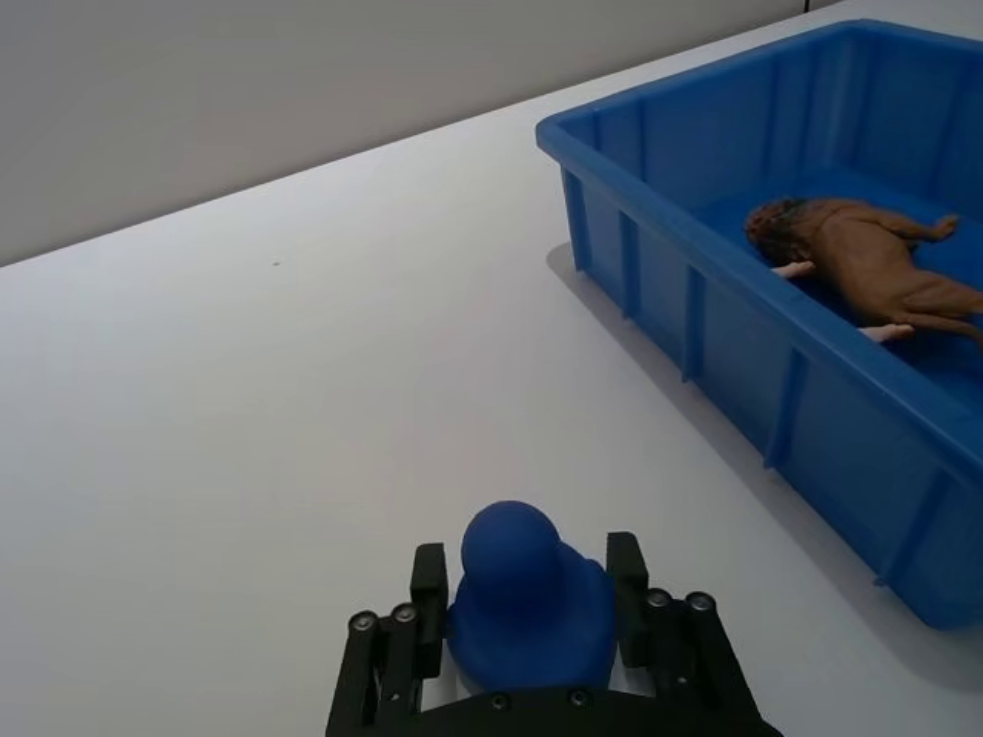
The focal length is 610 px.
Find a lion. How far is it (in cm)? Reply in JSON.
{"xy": [874, 269], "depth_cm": 21.2}
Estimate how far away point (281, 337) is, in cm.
29.2
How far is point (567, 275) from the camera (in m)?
0.294
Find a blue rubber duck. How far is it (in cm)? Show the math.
Position in the image: (524, 614)
Endpoints: (455, 597), (613, 593)
Apparent span = √((613 − 455)² + (597 − 593)²) = 158 px
Actual span ≈ 4.1 cm
Distance = focal length × actual span / apparent span = 610 × 4.1 / 158 = 15.8 cm
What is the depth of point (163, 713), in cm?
16.7
